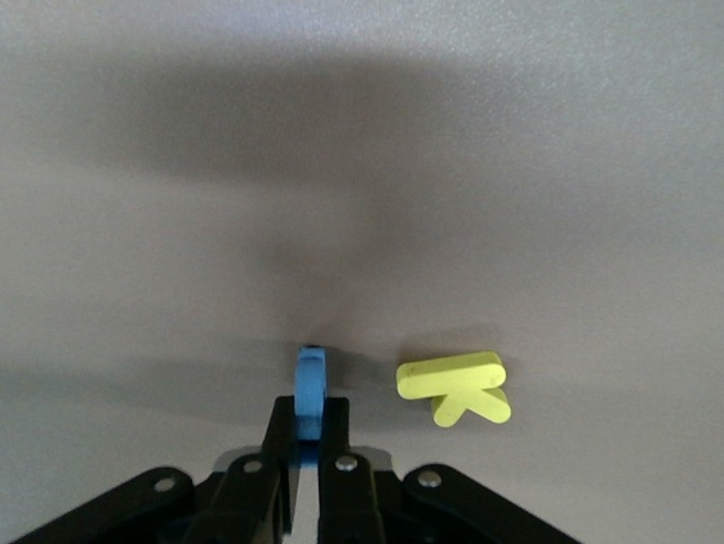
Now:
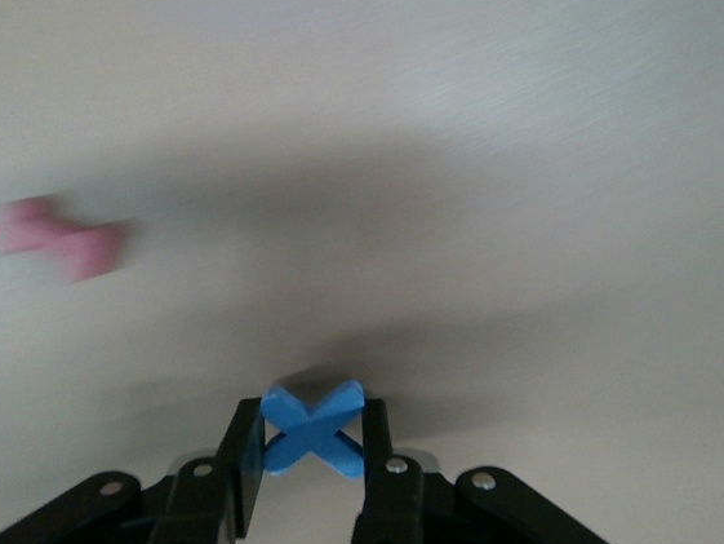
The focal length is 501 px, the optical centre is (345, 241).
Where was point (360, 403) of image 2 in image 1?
on the gripper
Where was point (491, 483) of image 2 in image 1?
on the gripper
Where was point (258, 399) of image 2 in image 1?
on the gripper
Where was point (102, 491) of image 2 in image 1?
on the gripper
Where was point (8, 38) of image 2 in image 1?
out of view
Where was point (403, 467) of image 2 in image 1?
on the gripper
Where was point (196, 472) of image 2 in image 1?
on the gripper
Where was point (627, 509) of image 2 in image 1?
out of view
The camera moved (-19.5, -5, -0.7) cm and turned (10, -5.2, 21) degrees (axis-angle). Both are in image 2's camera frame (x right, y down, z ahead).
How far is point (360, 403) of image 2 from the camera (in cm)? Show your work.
Match in image 1: it moves with the camera, so can't triangulate
Depth ≈ 15.2 cm
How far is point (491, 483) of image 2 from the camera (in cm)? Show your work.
Match in image 1: it moves with the camera, so can't triangulate
Depth ≈ 10.6 cm
